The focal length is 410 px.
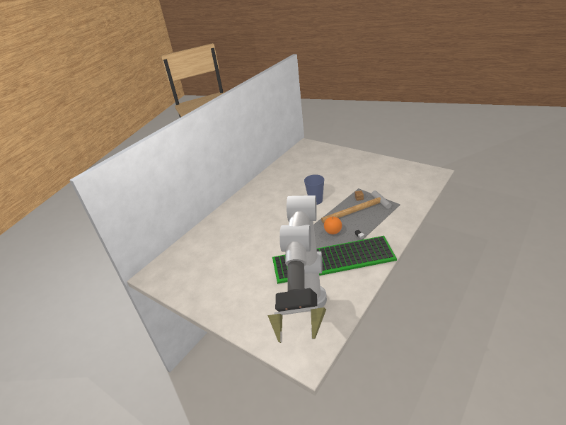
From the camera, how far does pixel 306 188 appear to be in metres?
1.730

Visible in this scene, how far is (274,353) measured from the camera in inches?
47.64

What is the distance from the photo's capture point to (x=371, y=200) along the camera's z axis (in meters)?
1.704

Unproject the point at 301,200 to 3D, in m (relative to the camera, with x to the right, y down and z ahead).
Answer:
(0.046, -0.030, 1.034)

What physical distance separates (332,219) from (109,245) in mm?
819

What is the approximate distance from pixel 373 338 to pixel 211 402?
782 millimetres

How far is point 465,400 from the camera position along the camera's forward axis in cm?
163.2

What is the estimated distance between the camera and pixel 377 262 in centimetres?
144.0

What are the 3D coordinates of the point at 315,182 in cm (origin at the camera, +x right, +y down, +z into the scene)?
(14.1, -13.2, 177.8)

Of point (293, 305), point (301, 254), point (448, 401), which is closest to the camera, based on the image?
point (293, 305)

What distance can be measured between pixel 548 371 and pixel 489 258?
2.210 ft

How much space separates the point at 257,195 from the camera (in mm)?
1877

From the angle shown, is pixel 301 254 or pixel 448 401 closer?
pixel 301 254

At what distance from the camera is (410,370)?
1.758 m

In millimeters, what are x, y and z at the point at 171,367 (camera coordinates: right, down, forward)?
(-517, 717, 1882)

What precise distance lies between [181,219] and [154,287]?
1.025ft

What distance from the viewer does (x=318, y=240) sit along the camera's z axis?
1.583m

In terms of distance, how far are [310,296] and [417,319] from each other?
1.253 m

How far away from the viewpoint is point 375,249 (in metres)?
1.485

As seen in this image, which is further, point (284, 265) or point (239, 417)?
point (239, 417)

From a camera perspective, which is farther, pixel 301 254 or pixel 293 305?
pixel 301 254

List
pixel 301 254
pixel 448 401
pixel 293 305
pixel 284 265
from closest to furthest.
pixel 293 305
pixel 301 254
pixel 284 265
pixel 448 401

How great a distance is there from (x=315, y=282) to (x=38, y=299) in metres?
1.895
